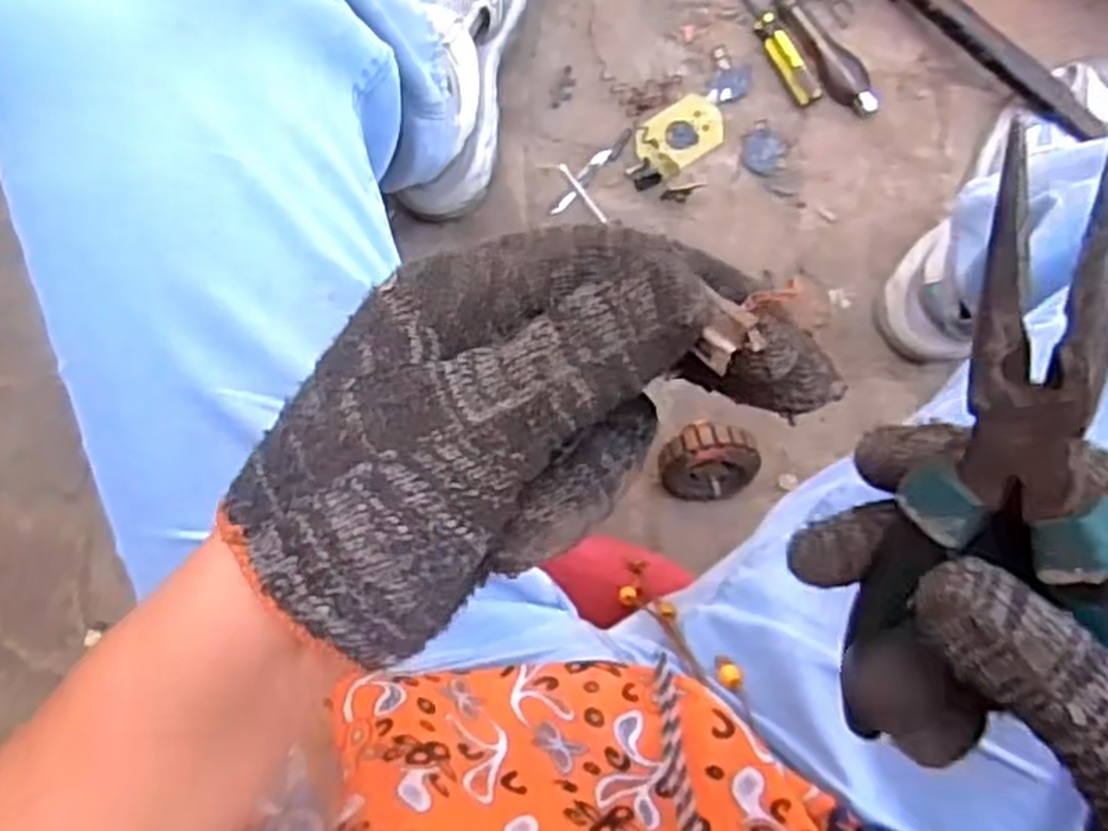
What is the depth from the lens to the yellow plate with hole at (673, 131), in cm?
76.5
